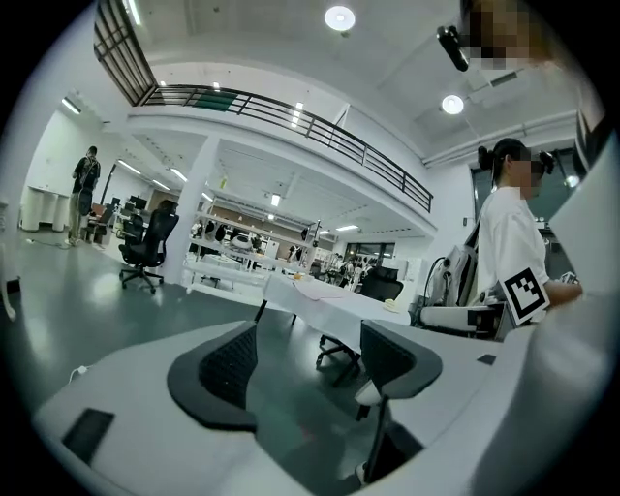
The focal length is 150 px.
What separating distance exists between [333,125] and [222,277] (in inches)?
143.44

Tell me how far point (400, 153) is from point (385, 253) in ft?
10.96

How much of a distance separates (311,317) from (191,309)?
1.49 metres

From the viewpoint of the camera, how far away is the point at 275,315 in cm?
213.1

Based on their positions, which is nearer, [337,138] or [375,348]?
[375,348]

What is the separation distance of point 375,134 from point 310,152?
2.35m

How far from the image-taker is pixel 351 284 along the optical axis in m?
5.27

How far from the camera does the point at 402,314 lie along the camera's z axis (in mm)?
972

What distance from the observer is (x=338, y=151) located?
2586 mm

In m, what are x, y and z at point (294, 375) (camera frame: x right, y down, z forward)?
(-0.129, 1.062, 0.977)

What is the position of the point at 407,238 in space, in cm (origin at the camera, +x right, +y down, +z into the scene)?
(320.4, -29.6, 425.0)

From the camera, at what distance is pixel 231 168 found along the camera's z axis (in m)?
3.28

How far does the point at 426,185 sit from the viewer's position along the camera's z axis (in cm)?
369.8

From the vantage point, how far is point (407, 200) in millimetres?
2905

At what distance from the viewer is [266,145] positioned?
2.05m

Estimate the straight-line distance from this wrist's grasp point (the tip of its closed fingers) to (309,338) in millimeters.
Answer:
1896

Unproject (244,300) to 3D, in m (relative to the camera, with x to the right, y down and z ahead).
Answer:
(-1.134, 0.928, 2.343)

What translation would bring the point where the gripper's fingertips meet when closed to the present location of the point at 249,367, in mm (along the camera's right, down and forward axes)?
(-61, 53, -8)

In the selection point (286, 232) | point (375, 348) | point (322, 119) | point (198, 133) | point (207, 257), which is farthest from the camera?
point (286, 232)

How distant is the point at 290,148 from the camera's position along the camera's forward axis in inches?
85.24

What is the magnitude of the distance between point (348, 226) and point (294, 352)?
4.34 metres

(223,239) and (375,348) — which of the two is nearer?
(375,348)

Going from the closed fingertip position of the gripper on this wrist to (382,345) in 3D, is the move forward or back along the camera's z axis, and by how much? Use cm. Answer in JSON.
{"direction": "back", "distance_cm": 3.1}

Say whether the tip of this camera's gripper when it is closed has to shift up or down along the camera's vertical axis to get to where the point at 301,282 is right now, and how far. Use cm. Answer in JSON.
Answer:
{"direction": "down", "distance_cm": 28.3}

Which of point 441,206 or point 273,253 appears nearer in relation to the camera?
point 441,206

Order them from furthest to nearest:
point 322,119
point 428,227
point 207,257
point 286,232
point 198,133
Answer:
1. point 286,232
2. point 428,227
3. point 207,257
4. point 322,119
5. point 198,133

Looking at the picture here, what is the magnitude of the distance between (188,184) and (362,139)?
148.69 inches
